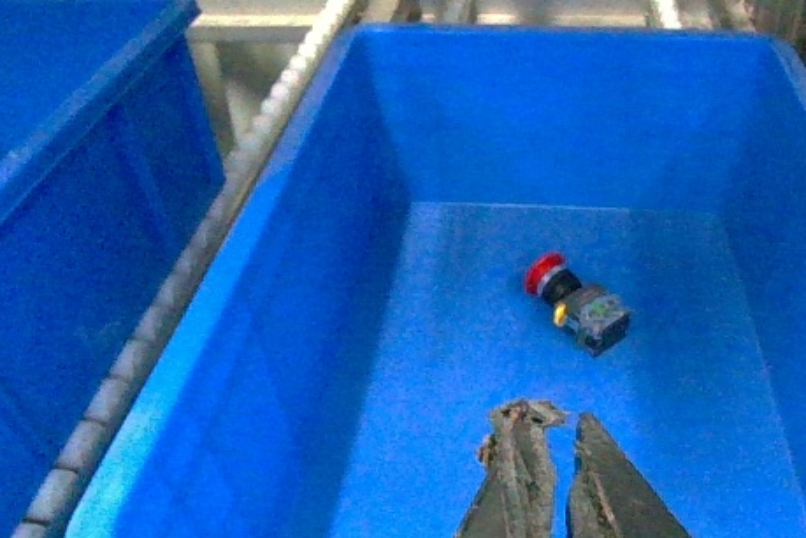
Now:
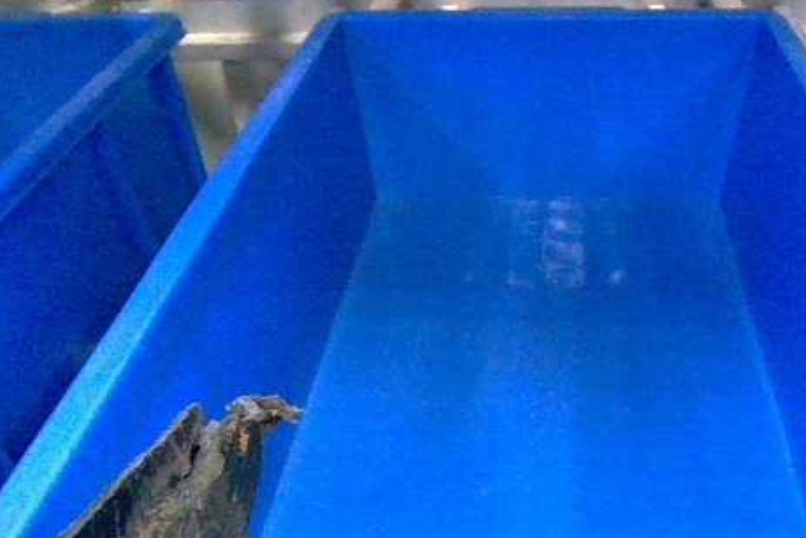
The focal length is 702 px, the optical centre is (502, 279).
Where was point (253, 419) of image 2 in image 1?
on the gripper
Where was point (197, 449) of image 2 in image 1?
on the gripper
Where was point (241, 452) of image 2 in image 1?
on the gripper
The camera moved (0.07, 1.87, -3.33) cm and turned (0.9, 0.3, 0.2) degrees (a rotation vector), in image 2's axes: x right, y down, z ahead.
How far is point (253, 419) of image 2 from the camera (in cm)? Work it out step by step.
Match in image 1: it moves with the camera, so can't triangulate
Depth: about 9.9 cm
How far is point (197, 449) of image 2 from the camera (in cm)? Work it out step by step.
Match in image 1: it moves with the camera, so can't triangulate
Depth: about 8.8 cm
